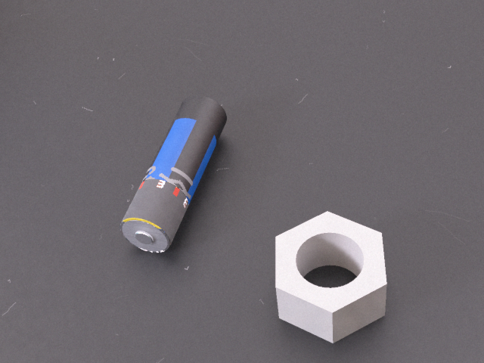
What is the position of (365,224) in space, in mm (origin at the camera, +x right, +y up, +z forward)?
(49, -17, 344)

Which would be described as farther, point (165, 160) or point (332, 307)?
point (165, 160)

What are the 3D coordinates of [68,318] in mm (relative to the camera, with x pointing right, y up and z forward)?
(-65, -51, 327)

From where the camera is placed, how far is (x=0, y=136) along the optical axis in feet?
1.299

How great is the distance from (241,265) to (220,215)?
2.7cm

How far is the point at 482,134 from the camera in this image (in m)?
0.370

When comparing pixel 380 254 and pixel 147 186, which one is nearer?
pixel 380 254

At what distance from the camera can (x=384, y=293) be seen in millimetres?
304

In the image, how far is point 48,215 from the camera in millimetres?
362

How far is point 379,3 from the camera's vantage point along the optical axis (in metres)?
0.434

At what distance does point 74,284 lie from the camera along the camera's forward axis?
1.107ft

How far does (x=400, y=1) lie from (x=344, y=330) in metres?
0.195

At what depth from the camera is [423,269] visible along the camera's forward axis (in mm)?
327

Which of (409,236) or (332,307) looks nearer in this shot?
(332,307)

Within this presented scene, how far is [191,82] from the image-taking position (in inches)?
16.08

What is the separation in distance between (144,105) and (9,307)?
0.116m
